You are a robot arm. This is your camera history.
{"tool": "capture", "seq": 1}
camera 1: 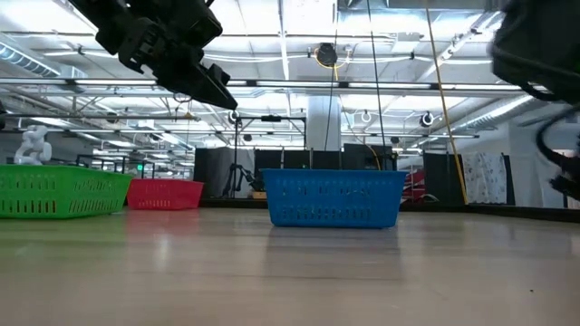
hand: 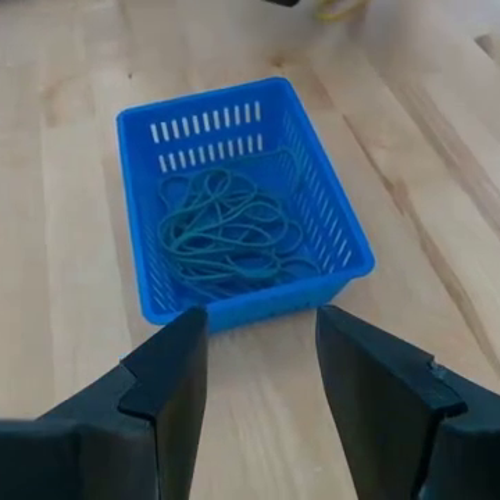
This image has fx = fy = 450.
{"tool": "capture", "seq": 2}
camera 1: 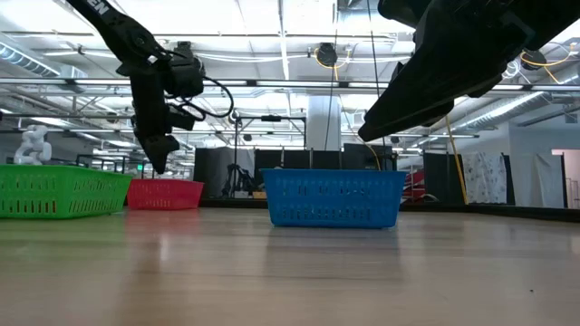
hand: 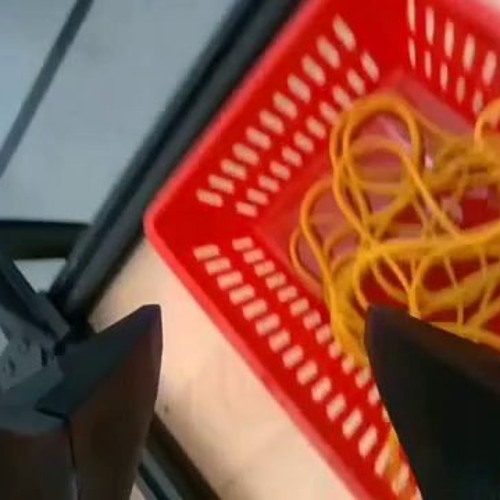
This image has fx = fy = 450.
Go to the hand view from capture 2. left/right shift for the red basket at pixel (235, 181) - left by 0.6 cm
